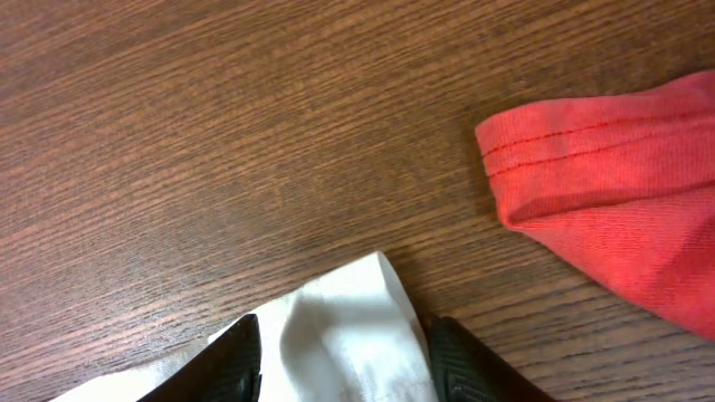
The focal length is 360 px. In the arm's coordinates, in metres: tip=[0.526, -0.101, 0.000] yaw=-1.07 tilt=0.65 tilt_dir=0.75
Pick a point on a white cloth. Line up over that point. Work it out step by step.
White cloth: at (341, 331)
Where the gripper would land: (359, 327)
Error right in the picture ~ -0.005 m
Error up in the picture ~ -0.001 m
Picture right, in the arm's axes = (cos(yaw), sin(yaw)) = (cos(-1.07), sin(-1.07)) = (0.480, -0.877)
Picture up, in the arm's axes = (-sin(yaw), cos(yaw)) = (0.877, 0.480)
Move = error right * picture right + error up * picture up = -0.005 * (0.480, -0.877) + (-0.001) * (0.877, 0.480) = (-0.003, 0.004) m
Goal = tip + move = (0.526, -0.101) + (-0.003, 0.004) = (0.523, -0.097) m
Length of the move = sqrt((-0.003)**2 + 0.004**2) = 0.005 m
Already lined up (within 0.02 m)? 0.005 < 0.02, so yes
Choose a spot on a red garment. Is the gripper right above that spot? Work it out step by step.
Red garment: at (599, 162)
Where the gripper would land: (359, 327)
Error right in the picture ~ 0.065 m
Error up in the picture ~ 0.044 m
Picture right, in the arm's axes = (cos(yaw), sin(yaw)) = (cos(-1.07), sin(-1.07)) = (0.480, -0.877)
Picture up, in the arm's axes = (-sin(yaw), cos(yaw)) = (0.877, 0.480)
Move = error right * picture right + error up * picture up = 0.065 * (0.480, -0.877) + 0.044 * (0.877, 0.480) = (0.070, -0.036) m
Goal = tip + move = (0.526, -0.101) + (0.070, -0.036) = (0.596, -0.137) m
Length of the move = sqrt(0.070**2 + (-0.036)**2) = 0.079 m
Lined up (within 0.02 m)? 0.079 >= 0.02, so no
